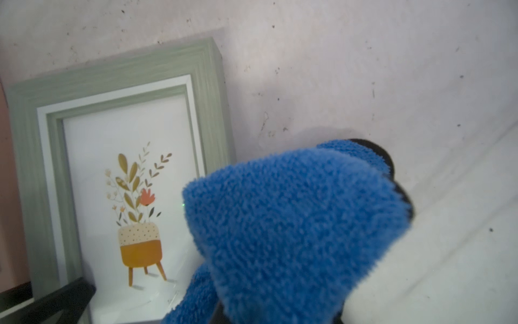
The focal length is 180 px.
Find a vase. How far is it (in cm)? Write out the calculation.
Position in the image: (139, 236)
Edge pixels: (121, 257), (161, 249)
Span in pixels = sqrt((161 - 121)^2 + (257 - 249)^2) = 41 px
True span ≈ 3.1 cm
Depth = focal length * true span / span in pixels = 180 * 3.1 / 41 = 13.6 cm
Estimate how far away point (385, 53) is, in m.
0.117
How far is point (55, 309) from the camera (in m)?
0.121
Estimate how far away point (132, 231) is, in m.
0.132
